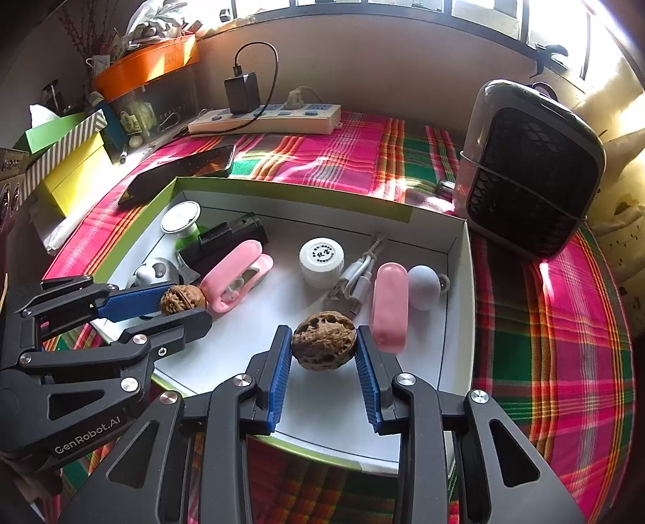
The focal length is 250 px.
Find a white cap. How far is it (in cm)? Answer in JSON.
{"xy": [321, 255], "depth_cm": 14.7}
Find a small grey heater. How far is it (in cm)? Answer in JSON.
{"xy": [523, 171], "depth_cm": 11.7}
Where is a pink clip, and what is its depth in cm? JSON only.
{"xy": [225, 288], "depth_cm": 13.3}
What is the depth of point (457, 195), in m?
0.173
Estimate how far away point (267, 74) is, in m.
0.380
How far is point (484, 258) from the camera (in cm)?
16.7
